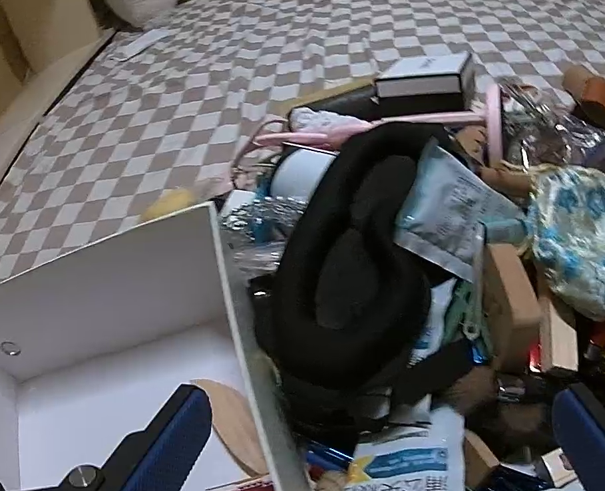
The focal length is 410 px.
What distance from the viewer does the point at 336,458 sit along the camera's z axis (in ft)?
0.684

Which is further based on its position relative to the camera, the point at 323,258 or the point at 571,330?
the point at 323,258

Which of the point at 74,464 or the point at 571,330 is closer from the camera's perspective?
the point at 571,330

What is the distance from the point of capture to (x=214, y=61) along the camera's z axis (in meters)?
0.643

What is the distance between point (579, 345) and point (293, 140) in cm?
27.7

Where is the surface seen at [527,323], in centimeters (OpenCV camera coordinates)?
(10.1, 3.5, 16.3)

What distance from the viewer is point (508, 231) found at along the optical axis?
23.1 cm

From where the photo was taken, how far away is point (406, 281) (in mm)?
214

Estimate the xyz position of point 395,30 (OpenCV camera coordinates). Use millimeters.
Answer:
(140, -365, 608)

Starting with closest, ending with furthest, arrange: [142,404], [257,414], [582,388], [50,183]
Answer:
[582,388] → [257,414] → [142,404] → [50,183]

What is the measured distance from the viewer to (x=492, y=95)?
0.260 meters

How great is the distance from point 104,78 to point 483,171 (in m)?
0.744

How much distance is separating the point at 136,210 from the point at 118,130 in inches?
7.98

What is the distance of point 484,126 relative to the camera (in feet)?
0.972

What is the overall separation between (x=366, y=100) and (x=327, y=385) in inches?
12.74

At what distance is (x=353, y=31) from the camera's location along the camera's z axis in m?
0.631

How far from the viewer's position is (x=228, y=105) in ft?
1.793

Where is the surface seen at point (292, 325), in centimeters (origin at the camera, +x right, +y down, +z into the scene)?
(-0.6, 4.3, 22.1)

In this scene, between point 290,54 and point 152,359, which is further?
point 290,54

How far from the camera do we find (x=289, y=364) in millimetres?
215

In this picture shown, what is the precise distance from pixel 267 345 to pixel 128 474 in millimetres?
156

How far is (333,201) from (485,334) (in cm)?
12.2

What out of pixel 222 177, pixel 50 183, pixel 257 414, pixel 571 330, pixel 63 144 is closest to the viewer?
pixel 257 414
